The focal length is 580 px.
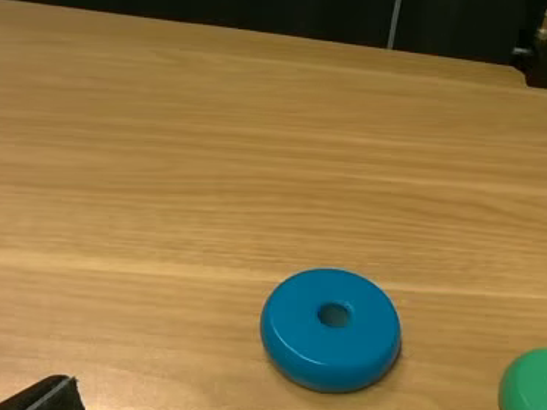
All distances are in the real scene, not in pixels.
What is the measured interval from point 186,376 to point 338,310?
0.251ft

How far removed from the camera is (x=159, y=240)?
0.33 metres

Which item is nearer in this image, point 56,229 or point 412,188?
point 56,229

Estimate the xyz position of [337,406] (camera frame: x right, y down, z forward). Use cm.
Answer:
(2.8, 8.9, 25.2)

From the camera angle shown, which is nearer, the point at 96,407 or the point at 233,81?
the point at 96,407

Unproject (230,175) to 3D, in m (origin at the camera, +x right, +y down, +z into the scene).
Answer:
(-0.028, -0.019, 0.387)

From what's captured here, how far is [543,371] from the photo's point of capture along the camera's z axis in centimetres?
25.0

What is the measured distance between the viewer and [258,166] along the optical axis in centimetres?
39.8

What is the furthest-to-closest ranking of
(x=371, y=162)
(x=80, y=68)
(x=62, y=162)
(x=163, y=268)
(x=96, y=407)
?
(x=80, y=68) → (x=371, y=162) → (x=62, y=162) → (x=163, y=268) → (x=96, y=407)

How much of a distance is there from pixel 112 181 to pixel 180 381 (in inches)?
6.17

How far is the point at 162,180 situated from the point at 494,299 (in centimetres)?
21.6

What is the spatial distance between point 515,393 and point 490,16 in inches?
21.12

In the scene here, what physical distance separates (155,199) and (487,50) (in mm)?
496

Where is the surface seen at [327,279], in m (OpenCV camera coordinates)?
(0.027, 0.038, 0.289)

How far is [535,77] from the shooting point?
554 mm

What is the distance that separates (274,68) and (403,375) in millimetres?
336

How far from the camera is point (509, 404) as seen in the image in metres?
0.24

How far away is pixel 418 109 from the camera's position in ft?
1.61

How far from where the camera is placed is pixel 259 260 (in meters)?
0.32

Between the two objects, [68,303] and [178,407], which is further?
[68,303]

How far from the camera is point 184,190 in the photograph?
37.1 cm

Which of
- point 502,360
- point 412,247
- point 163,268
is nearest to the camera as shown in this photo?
point 502,360

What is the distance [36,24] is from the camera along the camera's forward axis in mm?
549
